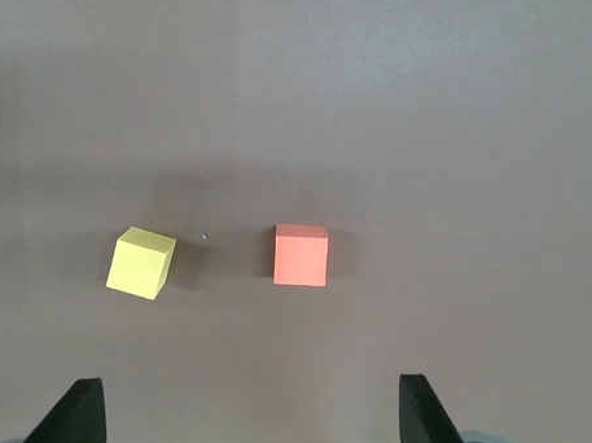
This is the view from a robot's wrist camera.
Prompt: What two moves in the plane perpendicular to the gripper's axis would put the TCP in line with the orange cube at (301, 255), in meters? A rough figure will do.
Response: Right: 0.03 m; down: 0.05 m

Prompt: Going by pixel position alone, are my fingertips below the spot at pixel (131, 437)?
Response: No

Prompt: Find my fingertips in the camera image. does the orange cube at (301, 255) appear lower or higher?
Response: Higher

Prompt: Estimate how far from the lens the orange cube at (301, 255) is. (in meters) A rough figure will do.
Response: 0.59 m

